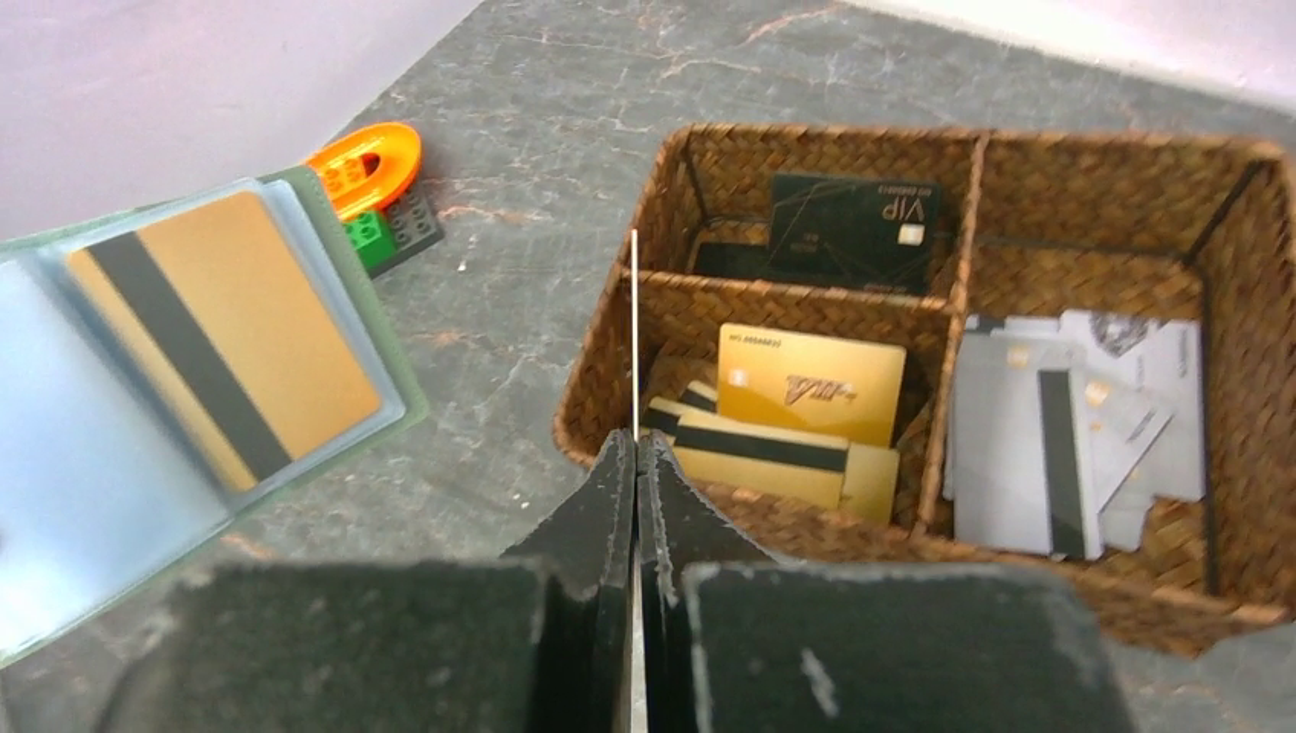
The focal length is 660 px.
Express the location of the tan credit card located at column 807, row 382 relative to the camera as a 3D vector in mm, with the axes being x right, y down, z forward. (77, 7, 314)
